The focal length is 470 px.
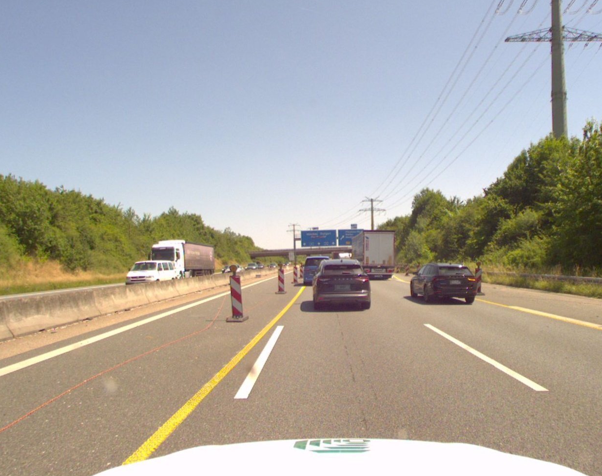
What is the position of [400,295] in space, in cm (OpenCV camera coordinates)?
(455, 257, 2091)

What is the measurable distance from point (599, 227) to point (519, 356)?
2270 centimetres

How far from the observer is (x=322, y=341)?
8951 mm

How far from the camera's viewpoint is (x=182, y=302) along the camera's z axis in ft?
60.3

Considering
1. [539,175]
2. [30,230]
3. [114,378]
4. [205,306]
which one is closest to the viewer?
[114,378]

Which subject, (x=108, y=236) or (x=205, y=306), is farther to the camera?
(x=108, y=236)

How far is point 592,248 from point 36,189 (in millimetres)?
56739

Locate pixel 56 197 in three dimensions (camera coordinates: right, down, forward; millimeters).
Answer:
(-31053, -4942, 62719)

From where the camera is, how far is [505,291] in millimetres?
22290

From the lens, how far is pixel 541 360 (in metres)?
6.92

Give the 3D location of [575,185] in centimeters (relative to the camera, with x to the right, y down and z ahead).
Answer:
(1608, -298, 2689)

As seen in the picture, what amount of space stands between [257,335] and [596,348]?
20.7 feet

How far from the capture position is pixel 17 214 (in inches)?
1971

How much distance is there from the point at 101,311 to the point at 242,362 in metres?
8.52

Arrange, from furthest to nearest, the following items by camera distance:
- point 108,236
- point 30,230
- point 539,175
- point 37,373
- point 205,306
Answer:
1. point 108,236
2. point 30,230
3. point 539,175
4. point 205,306
5. point 37,373

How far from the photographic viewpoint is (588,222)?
2568 cm

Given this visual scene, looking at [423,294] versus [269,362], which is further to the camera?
[423,294]

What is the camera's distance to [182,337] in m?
9.79

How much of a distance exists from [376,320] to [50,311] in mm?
8118

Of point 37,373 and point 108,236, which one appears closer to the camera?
point 37,373

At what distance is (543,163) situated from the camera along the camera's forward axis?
4261 cm

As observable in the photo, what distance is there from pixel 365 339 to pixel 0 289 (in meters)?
35.8

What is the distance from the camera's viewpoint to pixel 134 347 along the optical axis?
28.5ft
